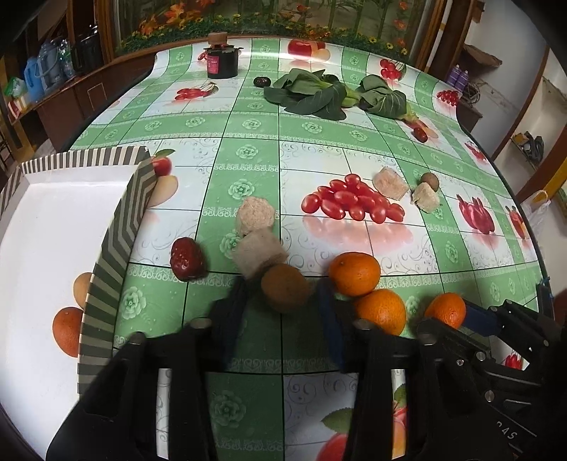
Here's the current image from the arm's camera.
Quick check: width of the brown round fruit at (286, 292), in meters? Around 0.026 meters across.
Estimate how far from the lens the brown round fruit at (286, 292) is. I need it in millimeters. The brown round fruit at (286, 292) sits about 108 millimeters away.
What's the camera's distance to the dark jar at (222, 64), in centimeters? The camera is 28.4 centimeters from the dark jar at (222, 64).
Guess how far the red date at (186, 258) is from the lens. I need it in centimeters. 11.8 centimeters, roughly.
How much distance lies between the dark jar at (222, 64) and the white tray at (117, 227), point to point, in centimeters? I'd say 33.6 centimeters.
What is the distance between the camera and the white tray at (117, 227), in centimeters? 10.6 centimeters.
